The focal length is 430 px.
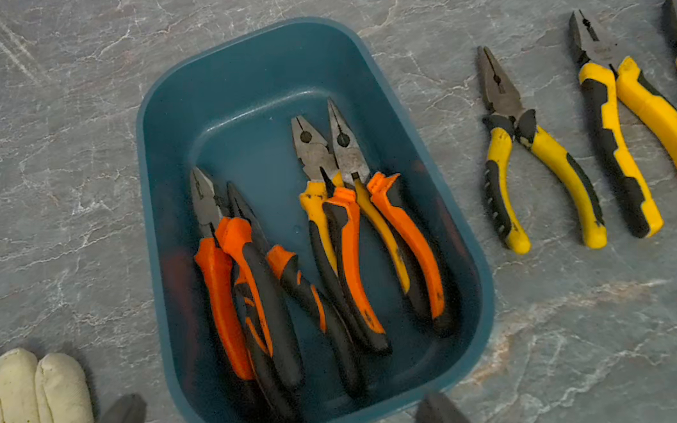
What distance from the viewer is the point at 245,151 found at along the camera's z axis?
333mm

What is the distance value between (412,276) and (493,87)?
6.10 inches

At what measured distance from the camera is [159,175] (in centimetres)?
27.2

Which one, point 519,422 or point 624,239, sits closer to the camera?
point 519,422

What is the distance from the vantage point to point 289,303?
28.2cm

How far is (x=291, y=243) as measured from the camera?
30.0 cm

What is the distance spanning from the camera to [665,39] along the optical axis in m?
0.352

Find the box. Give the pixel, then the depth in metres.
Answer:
(236, 88), 0.328 metres

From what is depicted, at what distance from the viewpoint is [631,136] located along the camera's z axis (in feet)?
1.048

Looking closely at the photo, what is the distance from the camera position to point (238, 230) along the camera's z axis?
0.272 meters

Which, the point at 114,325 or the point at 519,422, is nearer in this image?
the point at 519,422

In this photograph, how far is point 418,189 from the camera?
0.262 m

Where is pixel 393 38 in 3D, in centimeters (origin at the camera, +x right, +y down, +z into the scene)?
(4.5, -14.1, 37.6)

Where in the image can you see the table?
[582, 393]

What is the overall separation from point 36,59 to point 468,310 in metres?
0.472

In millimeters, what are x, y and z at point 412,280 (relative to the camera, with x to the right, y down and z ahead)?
(40, 36, 265)

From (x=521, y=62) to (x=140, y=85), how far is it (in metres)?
0.329

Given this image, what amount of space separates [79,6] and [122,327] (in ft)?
1.213

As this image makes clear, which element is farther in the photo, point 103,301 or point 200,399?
point 103,301
